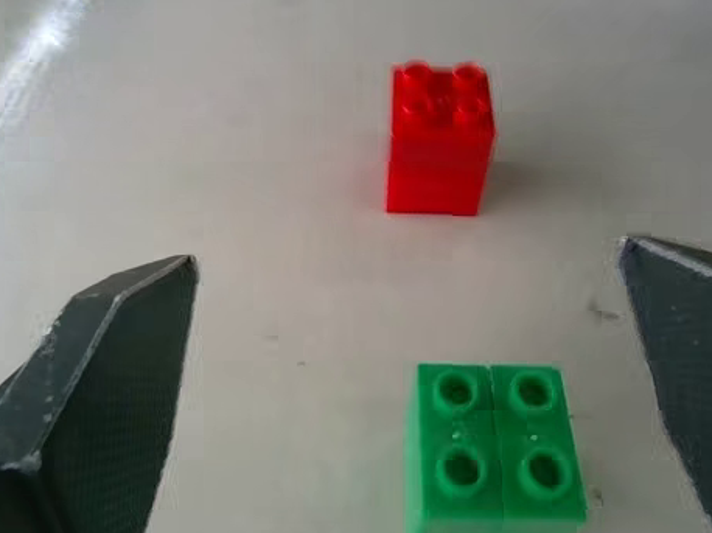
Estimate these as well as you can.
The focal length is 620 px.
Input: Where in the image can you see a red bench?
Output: I don't see any red bench in this image.
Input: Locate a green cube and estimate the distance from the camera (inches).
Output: (x=496, y=457), 5 inches
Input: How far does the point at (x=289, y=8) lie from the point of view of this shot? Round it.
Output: 10 inches
